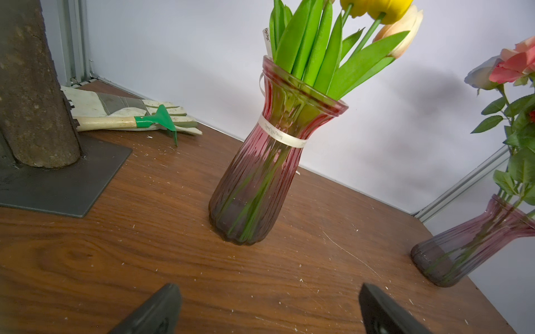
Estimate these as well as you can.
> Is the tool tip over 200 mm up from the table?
No.
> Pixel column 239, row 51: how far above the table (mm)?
180 mm.
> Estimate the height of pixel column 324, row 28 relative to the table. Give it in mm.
258 mm.
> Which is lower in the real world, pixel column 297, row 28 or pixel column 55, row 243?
Pixel column 55, row 243.
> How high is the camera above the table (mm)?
229 mm.
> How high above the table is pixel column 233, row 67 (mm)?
143 mm.
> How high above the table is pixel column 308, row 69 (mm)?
226 mm.
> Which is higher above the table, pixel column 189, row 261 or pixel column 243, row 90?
Pixel column 243, row 90.
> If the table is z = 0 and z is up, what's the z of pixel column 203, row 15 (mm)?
203 mm.
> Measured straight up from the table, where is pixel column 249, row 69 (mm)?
157 mm.
